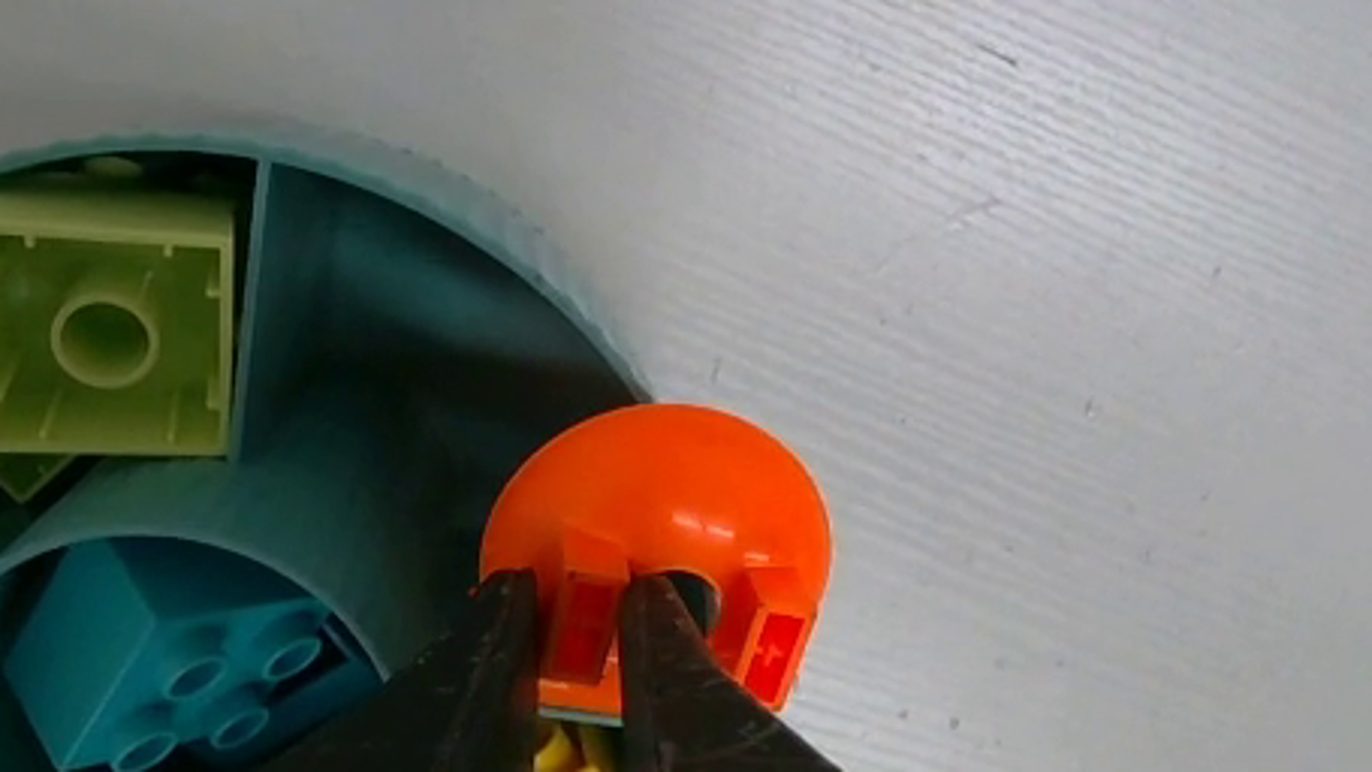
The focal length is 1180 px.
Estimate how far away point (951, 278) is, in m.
0.26
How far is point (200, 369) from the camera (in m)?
0.16
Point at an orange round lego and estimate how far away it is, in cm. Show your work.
Pixel: (649, 490)
Edges: (480, 569), (830, 549)
Size in the image = √((830 - 480)² + (569 - 549)²) = 351 px
True size ≈ 4.8 cm
Distance from the camera = focal length · true size / size in the image = 1180 · 4.8 / 351 = 16.1 cm
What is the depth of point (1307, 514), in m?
0.29
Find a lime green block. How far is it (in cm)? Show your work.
Pixel: (101, 284)
Edges: (96, 179), (96, 453)
Size in the image = 453 - 179 = 274 px
True size ≈ 3.7 cm
Distance from the camera = focal length · true size / size in the image = 1180 · 3.7 / 274 = 15.9 cm
